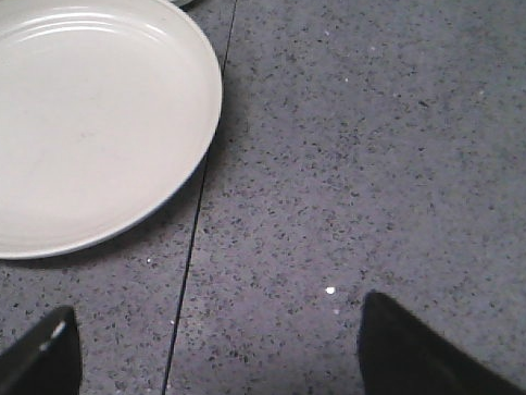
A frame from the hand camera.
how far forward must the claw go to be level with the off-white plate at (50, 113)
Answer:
23.0 cm
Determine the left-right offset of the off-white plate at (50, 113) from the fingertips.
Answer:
left by 10.3 cm
